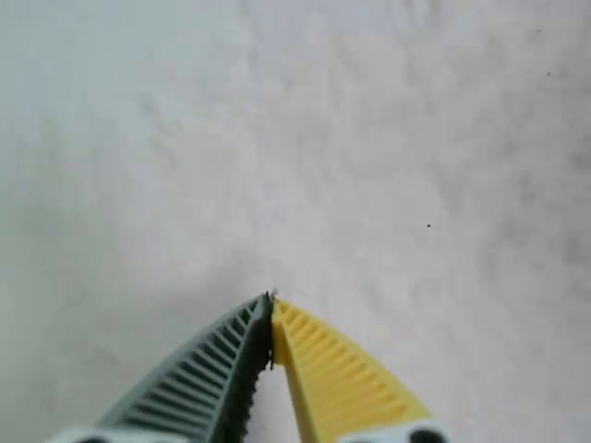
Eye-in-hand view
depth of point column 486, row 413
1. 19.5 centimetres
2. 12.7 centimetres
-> 2
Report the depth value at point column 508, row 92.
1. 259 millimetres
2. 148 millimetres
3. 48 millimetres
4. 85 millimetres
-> 2
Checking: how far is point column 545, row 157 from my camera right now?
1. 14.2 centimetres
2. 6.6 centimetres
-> 1
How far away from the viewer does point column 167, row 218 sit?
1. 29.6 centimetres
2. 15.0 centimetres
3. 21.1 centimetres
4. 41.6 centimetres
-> 2
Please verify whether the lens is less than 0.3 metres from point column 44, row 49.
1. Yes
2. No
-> 1
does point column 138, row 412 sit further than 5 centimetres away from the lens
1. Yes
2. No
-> 1
